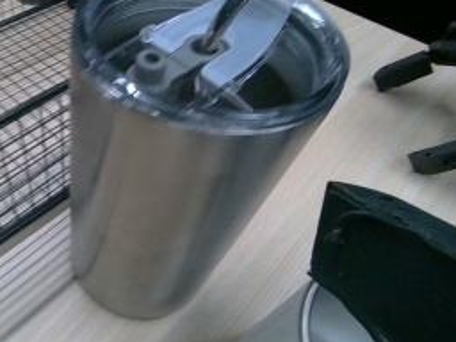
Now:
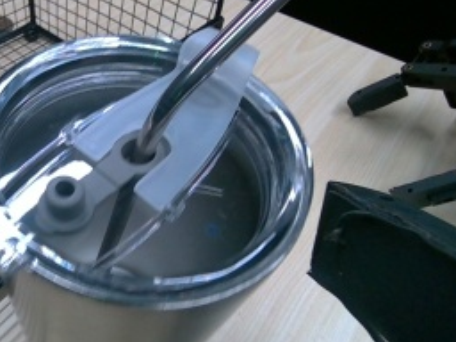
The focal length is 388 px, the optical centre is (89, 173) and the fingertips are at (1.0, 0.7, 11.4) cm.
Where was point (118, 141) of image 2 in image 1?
[187, 39]
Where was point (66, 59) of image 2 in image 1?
out of view
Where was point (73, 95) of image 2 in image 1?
[145, 12]
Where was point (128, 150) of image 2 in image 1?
[195, 46]
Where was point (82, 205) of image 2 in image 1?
[163, 75]
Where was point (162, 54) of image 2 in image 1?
out of view
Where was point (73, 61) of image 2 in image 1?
out of view
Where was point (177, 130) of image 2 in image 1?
[235, 34]
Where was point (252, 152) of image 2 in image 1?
[295, 60]
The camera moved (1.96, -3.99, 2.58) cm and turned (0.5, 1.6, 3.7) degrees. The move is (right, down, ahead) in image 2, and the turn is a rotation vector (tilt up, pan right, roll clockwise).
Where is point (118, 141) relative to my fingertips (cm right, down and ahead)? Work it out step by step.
Same point in image 1: (187, 39)
Lens distortion: small
With the camera's turn undone = (187, 39) rotated by (-0.5, -1.6, -3.7) degrees = (167, 38)
Parallax in y = 38 - 141 = -103 px
Pixels from centre = 38 - 173 = -135 px
Depth = (focal length * move down - pixels from centre * move ahead) / parallax = (388 * (-3.99) - (-135) * 2.58) / (-103) = (-1548.12 - (-348.3)) / (-103) = -1199.82 / (-103) = 11.6 cm
Right of the camera = (x - centre x) * depth / focal length = (118 - 89) * 11.6 / 388 = 0.9 cm
Down from the camera = (y - centre y) * depth / focal length = (141 - 173) * 11.6 / 388 = -1.0 cm
Offset = (right, down, depth) - fingertips = (0.9, -1.0, 11.6) - (1.0, 0.7, 11.4) = (-0.1, -1.7, 0.2) cm
Is that point where the fingertips would close? maybe
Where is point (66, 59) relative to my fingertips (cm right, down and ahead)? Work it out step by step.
Same point in image 1: out of view, so can't triangulate
Estimated depth ~ 12.6 cm
Right of the camera = (x - centre x) * depth / focal length = (66 - 89) * 12.6 / 388 = -0.7 cm
Down from the camera = (y - centre y) * depth / focal length = (59 - 173) * 12.6 / 388 = -3.7 cm
Offset = (right, down, depth) - fingertips = (-0.7, -3.7, 12.6) - (1.0, 0.7, 11.4) = (-1.7, -4.4, 1.2) cm
Is that point where the fingertips would close? no
